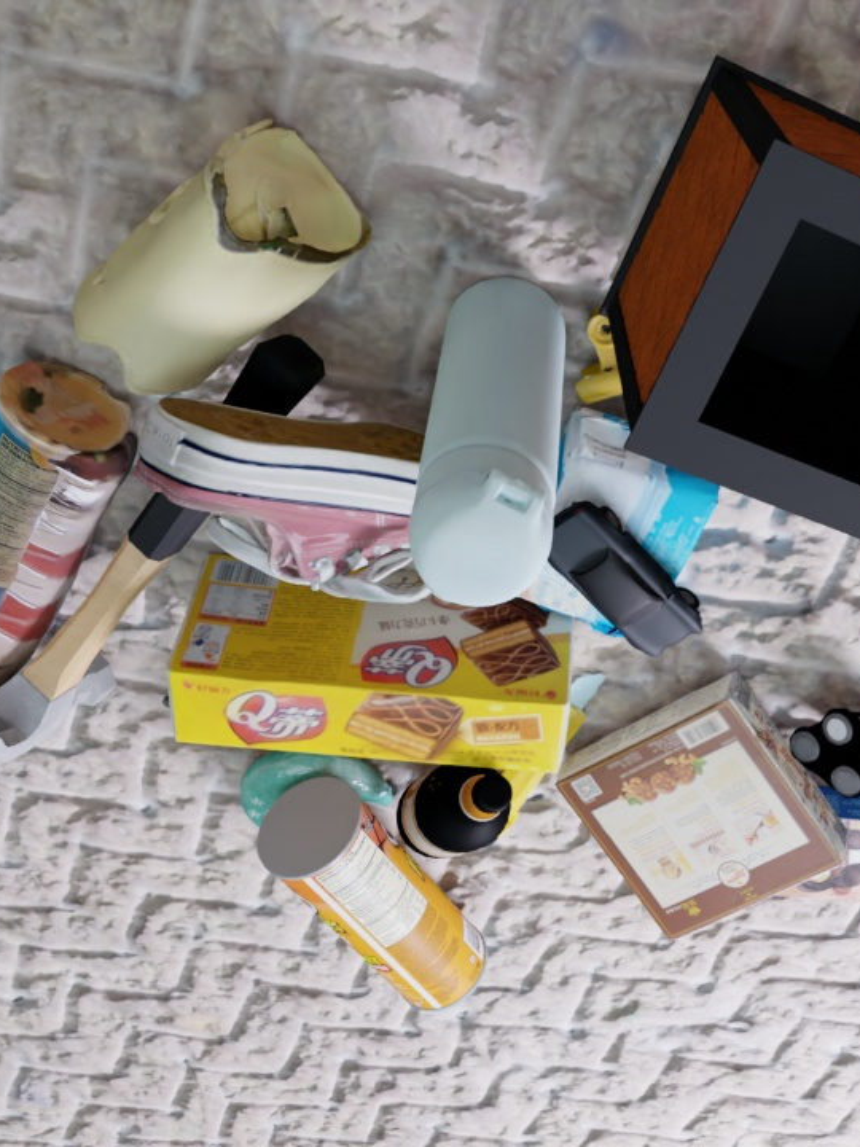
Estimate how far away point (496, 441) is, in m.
0.69
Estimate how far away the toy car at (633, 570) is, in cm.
80.9
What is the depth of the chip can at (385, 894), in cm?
102.9
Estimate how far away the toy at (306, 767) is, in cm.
101.5
